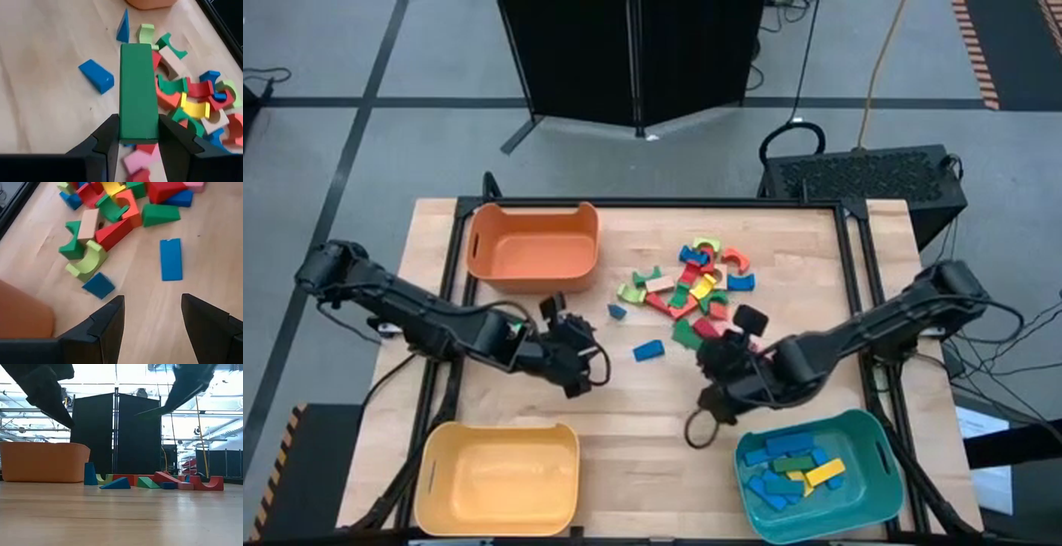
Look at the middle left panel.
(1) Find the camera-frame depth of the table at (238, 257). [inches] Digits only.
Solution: 8.8
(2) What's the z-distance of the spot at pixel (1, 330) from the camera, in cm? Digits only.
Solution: 17.7
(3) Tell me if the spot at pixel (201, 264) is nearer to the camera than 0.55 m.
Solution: Yes
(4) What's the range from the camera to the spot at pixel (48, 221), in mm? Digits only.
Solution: 366
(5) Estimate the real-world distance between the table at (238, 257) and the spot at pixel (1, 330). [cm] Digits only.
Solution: 29.9
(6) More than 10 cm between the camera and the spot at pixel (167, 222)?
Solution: Yes
